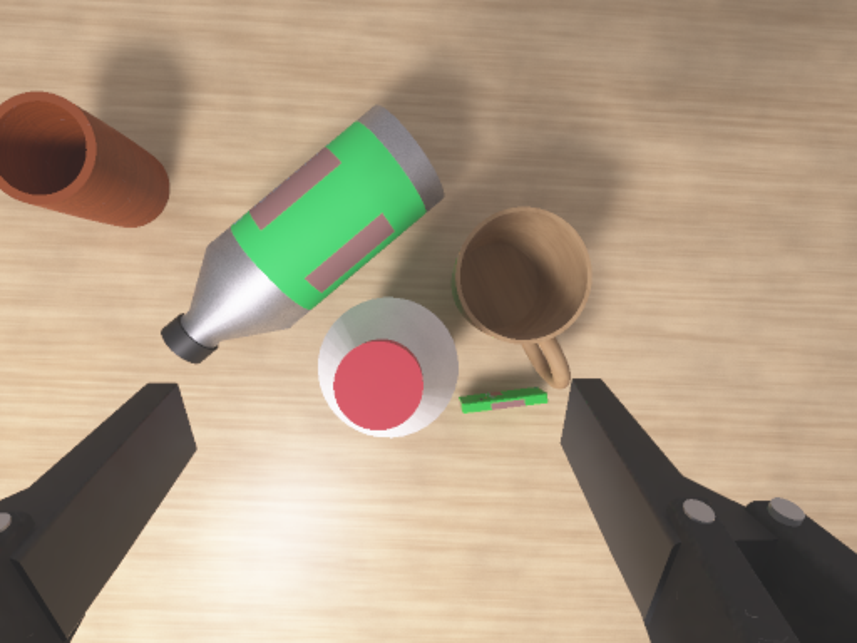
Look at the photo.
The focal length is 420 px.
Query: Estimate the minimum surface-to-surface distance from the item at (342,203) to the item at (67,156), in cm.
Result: Around 5.8 centimetres.
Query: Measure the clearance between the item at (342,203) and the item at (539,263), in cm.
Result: Around 3.2 centimetres.
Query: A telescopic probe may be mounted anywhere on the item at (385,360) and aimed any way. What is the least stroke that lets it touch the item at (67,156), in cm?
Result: Around 15.7 centimetres.
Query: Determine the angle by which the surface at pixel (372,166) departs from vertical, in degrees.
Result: Around 86°.
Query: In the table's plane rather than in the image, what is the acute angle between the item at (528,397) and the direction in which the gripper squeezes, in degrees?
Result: Around 7°.
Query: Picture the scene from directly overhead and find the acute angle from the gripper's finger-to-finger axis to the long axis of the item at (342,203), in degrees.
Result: Around 40°.
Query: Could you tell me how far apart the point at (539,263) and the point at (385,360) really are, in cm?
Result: Around 17.5 centimetres.
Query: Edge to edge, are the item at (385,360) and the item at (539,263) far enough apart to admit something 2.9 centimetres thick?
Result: No.
